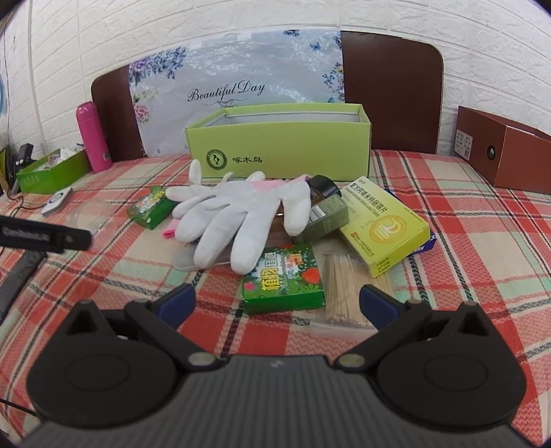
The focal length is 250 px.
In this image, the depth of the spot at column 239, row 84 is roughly 46.3 centimetres.
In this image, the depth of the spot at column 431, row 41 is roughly 35.4 centimetres.
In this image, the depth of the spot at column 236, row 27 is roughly 41.3 centimetres.
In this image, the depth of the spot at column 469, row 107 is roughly 40.9 centimetres.
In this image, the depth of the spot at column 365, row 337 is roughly 16.8 centimetres.
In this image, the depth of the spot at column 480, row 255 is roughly 21.8 centimetres.
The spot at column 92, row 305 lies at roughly 7.1 centimetres from the camera.
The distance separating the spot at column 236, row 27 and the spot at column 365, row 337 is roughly 56.8 centimetres.
